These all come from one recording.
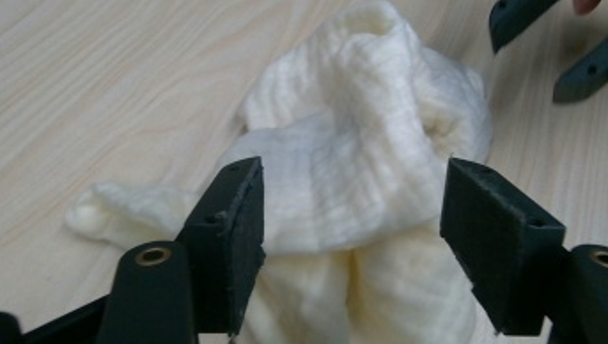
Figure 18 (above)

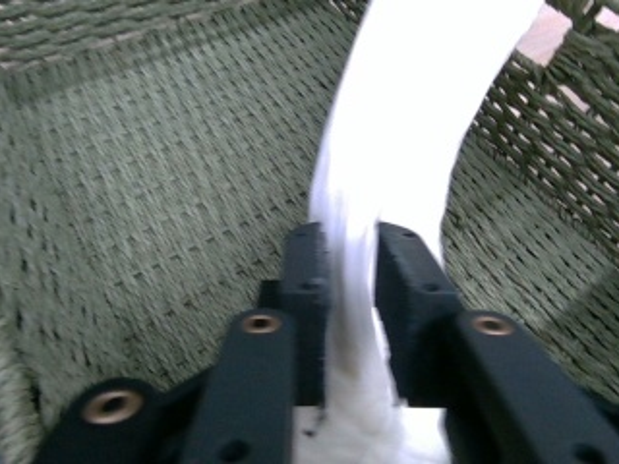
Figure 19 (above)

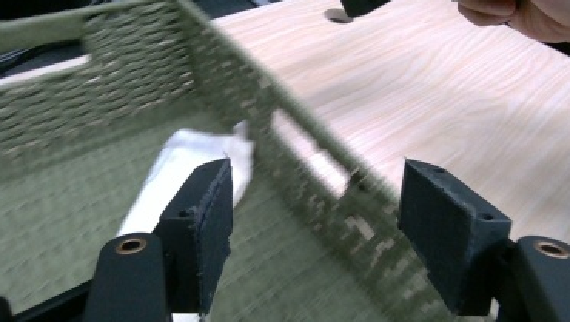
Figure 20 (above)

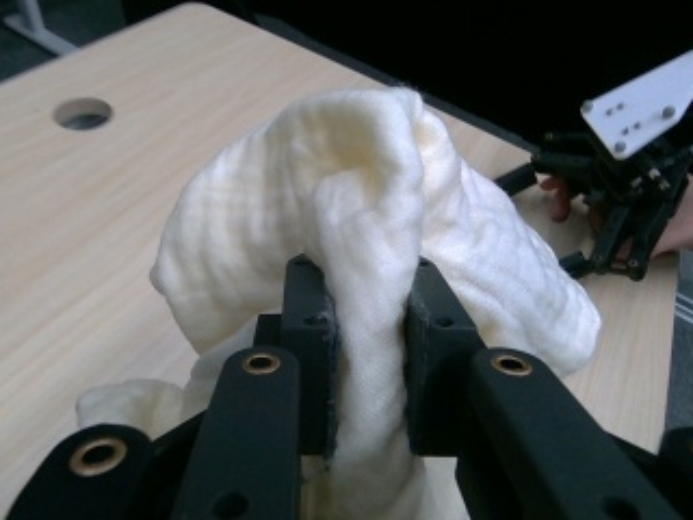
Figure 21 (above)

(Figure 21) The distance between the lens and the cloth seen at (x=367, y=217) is 9.1 centimeters.
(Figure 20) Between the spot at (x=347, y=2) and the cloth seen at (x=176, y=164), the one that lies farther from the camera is the cloth seen at (x=176, y=164).
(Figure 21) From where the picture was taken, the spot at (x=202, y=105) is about 44.5 centimeters away.
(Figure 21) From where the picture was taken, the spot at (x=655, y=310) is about 39.6 centimeters away.
